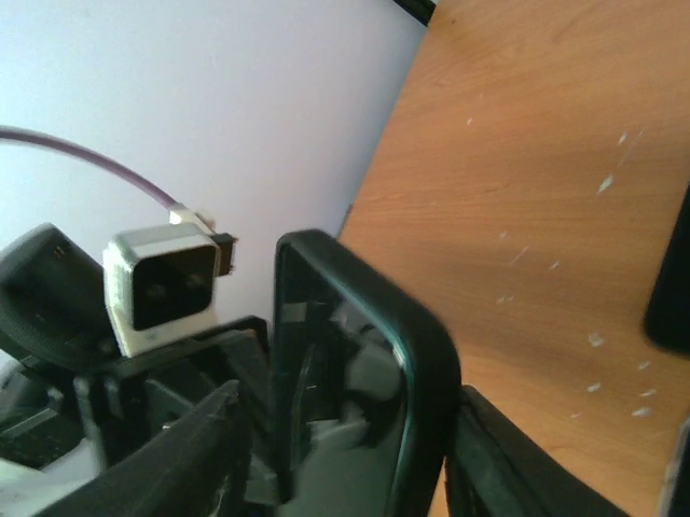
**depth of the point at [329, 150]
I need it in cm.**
About 74.8 centimeters.

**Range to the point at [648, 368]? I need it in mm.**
The point at [648, 368] sits about 246 millimeters away.

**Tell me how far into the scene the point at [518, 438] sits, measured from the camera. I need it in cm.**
6.9 centimeters, roughly.

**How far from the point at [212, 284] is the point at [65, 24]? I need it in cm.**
58.2 centimeters

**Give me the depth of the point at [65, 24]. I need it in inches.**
Depth: 22.5 inches.

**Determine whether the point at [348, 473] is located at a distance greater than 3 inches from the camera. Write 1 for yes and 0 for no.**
1

